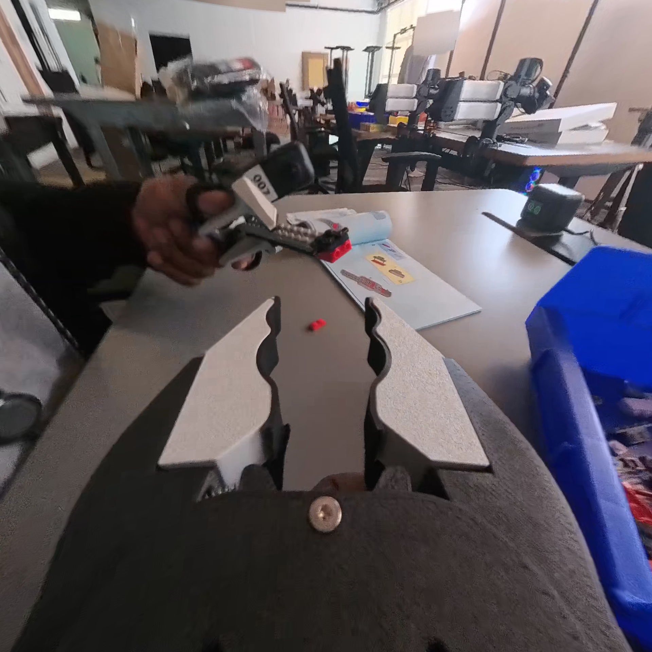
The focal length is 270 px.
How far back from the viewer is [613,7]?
2792 mm

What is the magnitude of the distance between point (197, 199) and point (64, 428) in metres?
0.196

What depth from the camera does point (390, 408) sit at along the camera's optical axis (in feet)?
0.250

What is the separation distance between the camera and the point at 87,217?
0.313 m

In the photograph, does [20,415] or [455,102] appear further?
[455,102]

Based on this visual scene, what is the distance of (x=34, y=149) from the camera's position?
1.361 m

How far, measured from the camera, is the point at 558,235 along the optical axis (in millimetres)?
476

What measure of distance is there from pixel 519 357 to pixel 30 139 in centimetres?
213.3

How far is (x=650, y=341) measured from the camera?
0.213 meters

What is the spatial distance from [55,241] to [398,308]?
0.398 metres

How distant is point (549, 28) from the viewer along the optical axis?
10.805 ft

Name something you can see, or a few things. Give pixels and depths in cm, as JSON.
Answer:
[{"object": "small red plate", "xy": [316, 324], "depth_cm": 27.5}, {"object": "blue parts bin", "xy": [599, 352], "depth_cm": 23.1}, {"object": "brown table", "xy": [441, 225], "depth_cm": 49.2}, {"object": "open instruction booklet", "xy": [405, 282], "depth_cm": 34.5}]

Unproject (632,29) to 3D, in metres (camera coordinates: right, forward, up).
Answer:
(3.010, 2.690, 2.913)

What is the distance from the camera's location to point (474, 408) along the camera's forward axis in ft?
0.253

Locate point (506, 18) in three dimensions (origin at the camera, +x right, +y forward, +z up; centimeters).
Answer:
(236.5, 359.1, 403.2)

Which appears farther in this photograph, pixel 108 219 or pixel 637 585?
pixel 108 219

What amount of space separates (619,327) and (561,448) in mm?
147

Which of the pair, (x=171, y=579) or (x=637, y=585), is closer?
(x=171, y=579)
